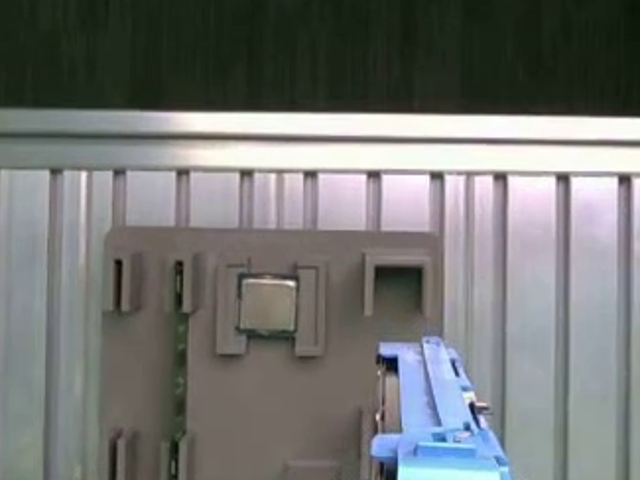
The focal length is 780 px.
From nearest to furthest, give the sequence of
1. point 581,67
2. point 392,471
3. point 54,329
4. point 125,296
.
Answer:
point 392,471, point 125,296, point 54,329, point 581,67

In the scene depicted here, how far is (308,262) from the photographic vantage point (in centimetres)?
47.6

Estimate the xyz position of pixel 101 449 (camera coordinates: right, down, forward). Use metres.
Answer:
(-0.127, 0.122, 0.478)

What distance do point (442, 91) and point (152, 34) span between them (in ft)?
1.646

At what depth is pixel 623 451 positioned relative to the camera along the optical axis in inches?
19.12

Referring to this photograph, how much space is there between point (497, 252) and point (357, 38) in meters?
0.896

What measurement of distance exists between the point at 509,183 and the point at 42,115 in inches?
11.67

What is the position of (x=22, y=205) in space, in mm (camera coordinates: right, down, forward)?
(-185, -22, 504)

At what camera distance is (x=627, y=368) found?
484 mm

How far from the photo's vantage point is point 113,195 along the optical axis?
50.0 centimetres

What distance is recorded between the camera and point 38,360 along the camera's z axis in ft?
1.662

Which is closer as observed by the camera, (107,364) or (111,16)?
(107,364)

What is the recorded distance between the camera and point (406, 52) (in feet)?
4.279

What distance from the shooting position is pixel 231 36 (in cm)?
132.3

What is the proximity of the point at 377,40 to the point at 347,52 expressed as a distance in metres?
0.054

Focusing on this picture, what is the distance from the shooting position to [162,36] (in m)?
1.330

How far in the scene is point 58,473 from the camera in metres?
0.509

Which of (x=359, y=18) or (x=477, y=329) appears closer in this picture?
(x=477, y=329)

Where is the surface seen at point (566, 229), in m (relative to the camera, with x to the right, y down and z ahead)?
(0.156, -0.007, 0.484)

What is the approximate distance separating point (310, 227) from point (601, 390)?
211 mm

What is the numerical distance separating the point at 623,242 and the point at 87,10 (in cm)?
111.0

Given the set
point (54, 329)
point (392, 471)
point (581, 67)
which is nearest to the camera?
point (392, 471)

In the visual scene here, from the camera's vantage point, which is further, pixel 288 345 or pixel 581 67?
pixel 581 67
